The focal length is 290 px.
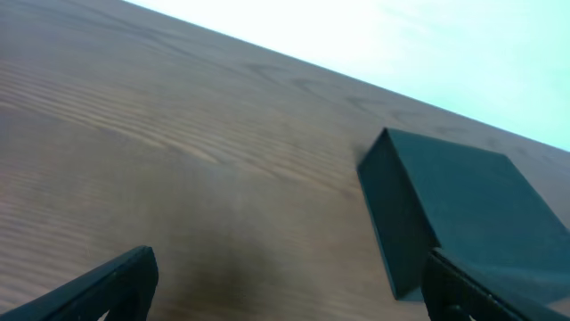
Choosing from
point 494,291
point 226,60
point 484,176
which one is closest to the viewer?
point 494,291

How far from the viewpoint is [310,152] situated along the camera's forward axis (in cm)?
41.3

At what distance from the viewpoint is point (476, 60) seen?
2.050ft

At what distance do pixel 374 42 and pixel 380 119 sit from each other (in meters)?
0.189

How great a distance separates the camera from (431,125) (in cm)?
59.4

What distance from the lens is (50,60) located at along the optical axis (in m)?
0.378

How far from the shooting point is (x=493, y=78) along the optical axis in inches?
25.57

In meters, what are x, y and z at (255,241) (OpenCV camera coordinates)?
(-0.032, 0.080, 0.290)

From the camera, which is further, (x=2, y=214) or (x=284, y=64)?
(x=284, y=64)

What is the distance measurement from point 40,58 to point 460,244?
53.7cm

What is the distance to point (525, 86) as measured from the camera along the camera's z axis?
2.162 ft

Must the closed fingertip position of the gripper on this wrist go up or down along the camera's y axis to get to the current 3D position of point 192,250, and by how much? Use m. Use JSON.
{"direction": "down", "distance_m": 0.048}

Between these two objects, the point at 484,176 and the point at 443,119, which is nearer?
the point at 484,176

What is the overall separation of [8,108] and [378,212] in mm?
430

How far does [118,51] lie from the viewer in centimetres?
43.8

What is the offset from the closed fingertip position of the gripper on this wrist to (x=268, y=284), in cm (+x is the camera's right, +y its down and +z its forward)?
(-1.6, 7.9, 16.9)

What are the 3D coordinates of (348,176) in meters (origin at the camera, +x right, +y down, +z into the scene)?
(0.086, 0.021, 0.403)

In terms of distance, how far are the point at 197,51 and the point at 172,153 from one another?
10.08 inches

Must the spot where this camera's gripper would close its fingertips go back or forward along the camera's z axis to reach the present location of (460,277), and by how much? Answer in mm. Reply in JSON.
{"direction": "back", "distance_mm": 21}

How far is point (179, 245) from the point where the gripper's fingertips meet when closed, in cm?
19.9

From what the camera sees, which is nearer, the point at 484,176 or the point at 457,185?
the point at 457,185

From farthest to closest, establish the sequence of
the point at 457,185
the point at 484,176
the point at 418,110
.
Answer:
the point at 418,110 → the point at 484,176 → the point at 457,185

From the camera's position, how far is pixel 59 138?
0.301 metres

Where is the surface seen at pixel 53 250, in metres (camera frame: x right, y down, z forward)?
(-0.186, 0.071, 0.229)

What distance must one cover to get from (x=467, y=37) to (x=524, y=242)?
18.78 inches

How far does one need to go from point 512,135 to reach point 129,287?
85.6 centimetres

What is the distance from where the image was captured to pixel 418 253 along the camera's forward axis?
0.277m
